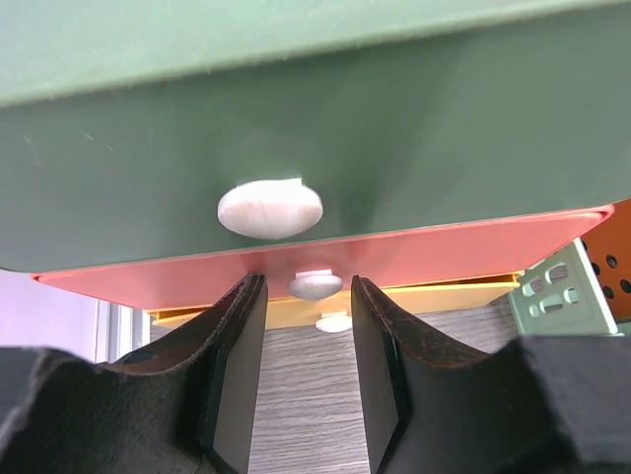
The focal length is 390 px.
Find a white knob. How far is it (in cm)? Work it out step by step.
Location: (272, 209)
Edge pixels: (218, 212), (321, 207)
Apparent size = √((321 − 218)² + (212 − 207)²) = 103 px
Actual size ≈ 2.1 cm
Distance = focal length × actual size ÷ apparent size = 390 × 2.1 ÷ 103 = 8.0 cm
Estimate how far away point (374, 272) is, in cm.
14.6
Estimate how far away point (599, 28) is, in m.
0.050
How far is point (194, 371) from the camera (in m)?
0.062
